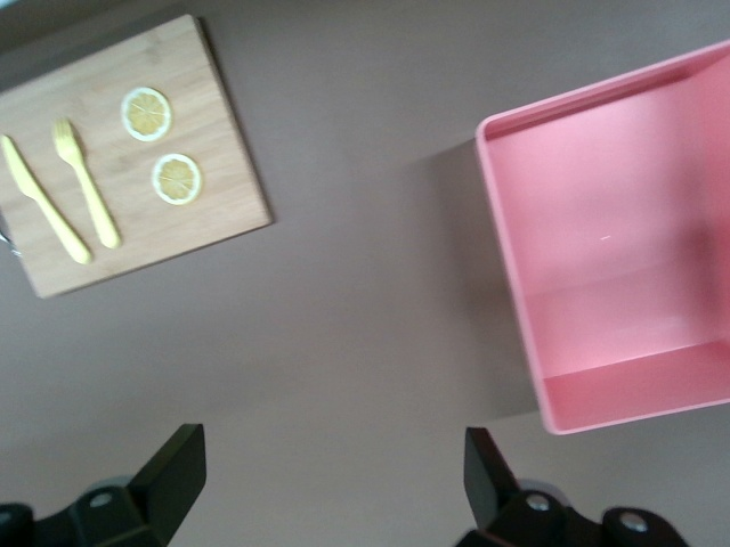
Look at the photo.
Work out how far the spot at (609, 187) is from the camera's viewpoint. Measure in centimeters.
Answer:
48.0cm or so.
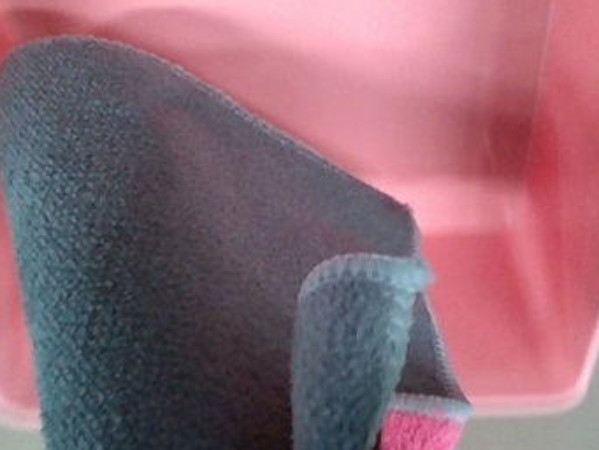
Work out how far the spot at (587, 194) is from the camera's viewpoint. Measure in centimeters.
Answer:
24.5cm or so.
